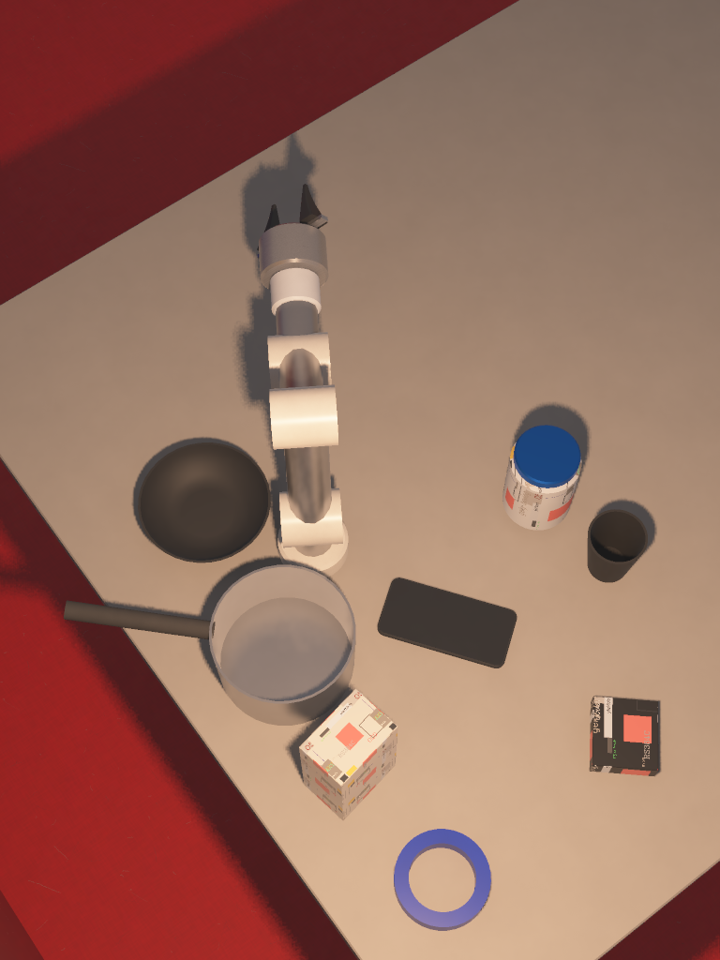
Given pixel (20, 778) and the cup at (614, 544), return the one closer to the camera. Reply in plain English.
Comparing pixel (20, 778) with the cup at (614, 544), the nearer to the camera is the cup at (614, 544).
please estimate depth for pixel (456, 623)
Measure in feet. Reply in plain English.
The estimated depth of pixel (456, 623) from the camera is 6.0 feet.
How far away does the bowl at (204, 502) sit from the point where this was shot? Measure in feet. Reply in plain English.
Judging by eye, the bowl at (204, 502) is 6.3 feet from the camera.
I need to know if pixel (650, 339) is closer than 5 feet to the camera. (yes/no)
no
